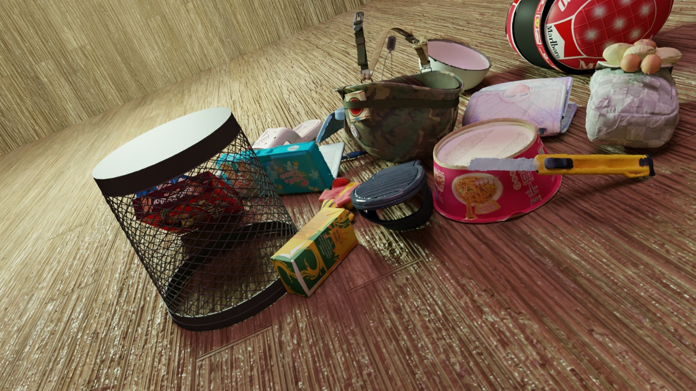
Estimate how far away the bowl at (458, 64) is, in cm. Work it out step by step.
Edges: (427, 40), (485, 76)
Real span parallel to the image plane ≈ 14.7 cm
Apparent span = √((485 - 427)² + (76 - 40)²) = 68 px
Focal length ≈ 500 px
Distance = focal length × real span / apparent span = 500 × 14.7 / 68 = 108.1 cm
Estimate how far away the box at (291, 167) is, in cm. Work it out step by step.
Edges: (250, 153), (344, 144)
Real span parallel to the image plane ≈ 17.8 cm
Apparent span = √((344 - 250)² + (153 - 144)²) = 94 px
Distance = focal length × real span / apparent span = 500 × 17.8 / 94 = 94.7 cm
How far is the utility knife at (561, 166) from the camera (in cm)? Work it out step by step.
Edges: (468, 165), (653, 165)
Real span parallel to the image plane ≈ 22.5 cm
Apparent span = 653 - 468 = 185 px
Distance = focal length × real span / apparent span = 500 × 22.5 / 185 = 60.8 cm
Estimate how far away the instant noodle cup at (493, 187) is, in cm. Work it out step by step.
Edges: (433, 176), (562, 176)
Real span parallel to the image plane ≈ 17.7 cm
Apparent span = 562 - 433 = 129 px
Distance = focal length × real span / apparent span = 500 × 17.7 / 129 = 68.6 cm
